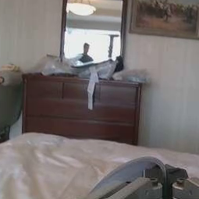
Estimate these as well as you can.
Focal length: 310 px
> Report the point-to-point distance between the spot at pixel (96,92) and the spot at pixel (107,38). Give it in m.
Roughly 0.72 m
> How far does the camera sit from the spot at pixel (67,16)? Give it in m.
Roughly 3.47 m
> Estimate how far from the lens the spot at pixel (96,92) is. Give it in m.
Roughly 3.04 m
